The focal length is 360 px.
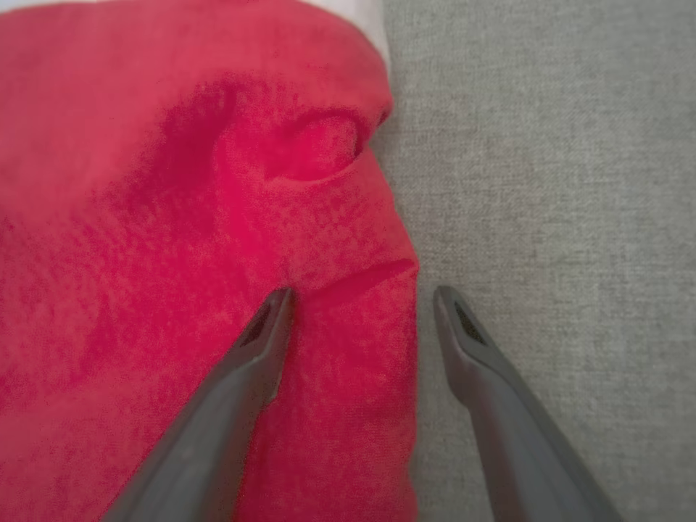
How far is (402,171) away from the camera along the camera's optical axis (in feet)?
0.368

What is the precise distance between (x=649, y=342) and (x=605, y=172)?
4.6 centimetres

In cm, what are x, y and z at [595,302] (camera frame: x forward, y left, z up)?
(8.4, -6.3, -1.0)

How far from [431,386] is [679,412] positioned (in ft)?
0.192

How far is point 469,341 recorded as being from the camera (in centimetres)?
8.2

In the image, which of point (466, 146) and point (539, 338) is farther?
point (466, 146)

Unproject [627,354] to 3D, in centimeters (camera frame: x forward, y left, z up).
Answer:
(7.9, -6.8, -2.3)

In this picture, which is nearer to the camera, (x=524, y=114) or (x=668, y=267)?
(x=668, y=267)

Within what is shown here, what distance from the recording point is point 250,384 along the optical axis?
0.257 ft

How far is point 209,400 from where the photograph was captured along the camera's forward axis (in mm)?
72

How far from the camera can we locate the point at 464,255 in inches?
3.89

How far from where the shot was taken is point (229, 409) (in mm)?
71

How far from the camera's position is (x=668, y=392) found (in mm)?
74

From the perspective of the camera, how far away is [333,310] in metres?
0.103

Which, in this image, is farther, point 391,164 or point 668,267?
point 391,164

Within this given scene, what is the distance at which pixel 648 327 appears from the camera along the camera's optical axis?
79 millimetres

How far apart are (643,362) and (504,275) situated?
0.039 meters

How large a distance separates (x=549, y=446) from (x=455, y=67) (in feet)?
0.369

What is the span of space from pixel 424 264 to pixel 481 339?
0.028 m

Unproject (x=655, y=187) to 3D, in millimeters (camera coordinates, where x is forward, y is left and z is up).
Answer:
(86, -80, 19)
